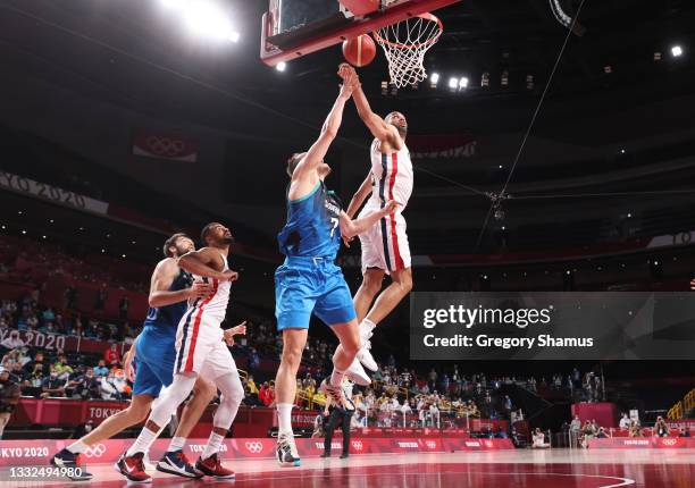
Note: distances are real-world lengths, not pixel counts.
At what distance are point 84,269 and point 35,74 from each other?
7.44 m

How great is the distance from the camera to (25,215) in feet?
74.4

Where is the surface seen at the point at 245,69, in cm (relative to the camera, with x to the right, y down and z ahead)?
(-401, -688, 2588)

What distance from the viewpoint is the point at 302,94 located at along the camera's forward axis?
2739cm

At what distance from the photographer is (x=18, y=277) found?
19.7 meters

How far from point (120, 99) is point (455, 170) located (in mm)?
15158

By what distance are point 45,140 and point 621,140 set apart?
2408cm

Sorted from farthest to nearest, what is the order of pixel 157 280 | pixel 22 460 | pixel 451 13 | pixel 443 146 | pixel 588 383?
pixel 443 146 → pixel 588 383 → pixel 451 13 → pixel 22 460 → pixel 157 280

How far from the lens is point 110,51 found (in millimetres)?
22891

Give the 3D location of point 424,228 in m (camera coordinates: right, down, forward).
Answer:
(3.77, -0.75, 32.25)

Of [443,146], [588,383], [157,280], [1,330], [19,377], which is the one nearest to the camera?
[157,280]

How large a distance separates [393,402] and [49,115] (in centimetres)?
1646

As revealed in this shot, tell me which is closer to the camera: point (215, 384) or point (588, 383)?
point (215, 384)

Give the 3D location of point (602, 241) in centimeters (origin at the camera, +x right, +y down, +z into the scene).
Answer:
(1158, -13, 2977)

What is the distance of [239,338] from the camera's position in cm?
2227

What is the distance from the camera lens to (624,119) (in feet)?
95.5

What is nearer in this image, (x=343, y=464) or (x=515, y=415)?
(x=343, y=464)

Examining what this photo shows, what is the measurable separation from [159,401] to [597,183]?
27.5m

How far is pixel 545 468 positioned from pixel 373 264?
2856mm

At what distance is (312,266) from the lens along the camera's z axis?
492cm

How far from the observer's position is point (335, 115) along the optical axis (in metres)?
5.00

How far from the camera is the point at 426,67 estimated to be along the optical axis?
1014 inches

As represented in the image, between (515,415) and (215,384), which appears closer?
(215,384)
